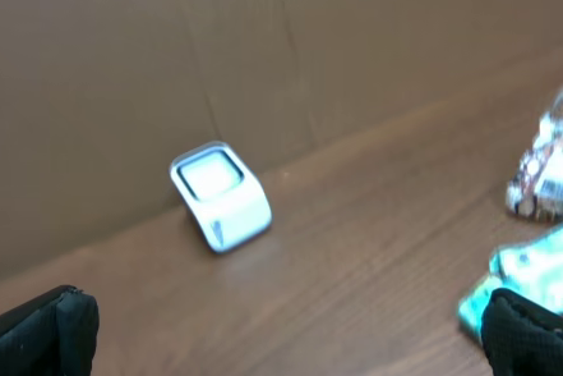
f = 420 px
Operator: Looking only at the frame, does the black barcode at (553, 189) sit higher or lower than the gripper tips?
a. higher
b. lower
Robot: a
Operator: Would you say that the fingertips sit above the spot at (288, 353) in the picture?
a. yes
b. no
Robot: a
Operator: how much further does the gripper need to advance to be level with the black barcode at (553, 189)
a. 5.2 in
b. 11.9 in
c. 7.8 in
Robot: b
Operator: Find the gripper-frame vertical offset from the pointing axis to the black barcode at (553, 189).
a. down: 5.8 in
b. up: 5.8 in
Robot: a
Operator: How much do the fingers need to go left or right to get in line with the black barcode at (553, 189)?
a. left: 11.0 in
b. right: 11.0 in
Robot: b
